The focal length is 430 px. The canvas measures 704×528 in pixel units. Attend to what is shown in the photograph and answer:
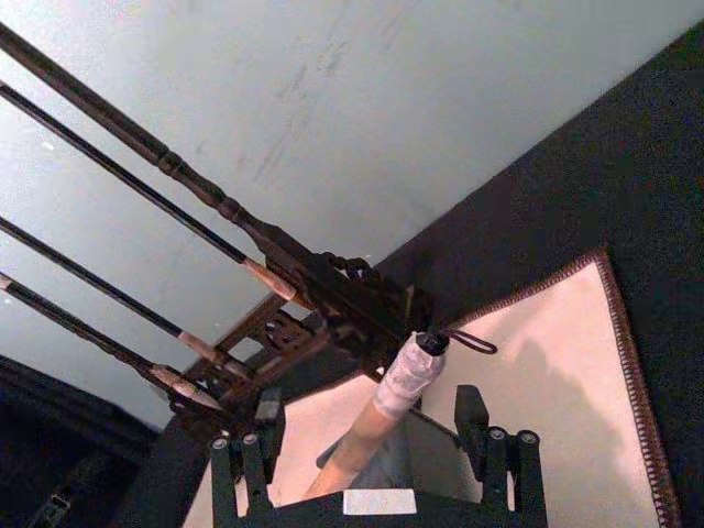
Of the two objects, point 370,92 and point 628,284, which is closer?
point 628,284

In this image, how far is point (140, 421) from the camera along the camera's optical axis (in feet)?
3.328

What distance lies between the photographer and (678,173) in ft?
0.705

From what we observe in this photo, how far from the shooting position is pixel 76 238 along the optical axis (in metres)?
0.588

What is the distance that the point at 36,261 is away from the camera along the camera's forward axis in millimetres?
654

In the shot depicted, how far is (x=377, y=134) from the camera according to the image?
38.1 cm

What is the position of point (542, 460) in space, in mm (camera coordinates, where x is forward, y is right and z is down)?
(181, 81, 83)

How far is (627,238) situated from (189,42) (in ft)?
1.173

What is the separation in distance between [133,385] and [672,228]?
94.9cm

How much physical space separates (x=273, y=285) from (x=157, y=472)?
0.644 metres

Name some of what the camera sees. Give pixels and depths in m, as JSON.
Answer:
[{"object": "brush", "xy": [386, 400], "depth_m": 0.150}]

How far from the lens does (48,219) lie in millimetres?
573

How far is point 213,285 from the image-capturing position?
0.590 meters

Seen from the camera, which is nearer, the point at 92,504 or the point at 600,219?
the point at 600,219

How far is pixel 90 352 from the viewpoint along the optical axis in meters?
0.826

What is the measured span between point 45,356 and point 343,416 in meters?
0.835

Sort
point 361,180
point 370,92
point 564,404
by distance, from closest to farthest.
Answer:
point 564,404 → point 370,92 → point 361,180

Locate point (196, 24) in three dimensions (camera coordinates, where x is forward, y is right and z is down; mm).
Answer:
(352, -125, -197)
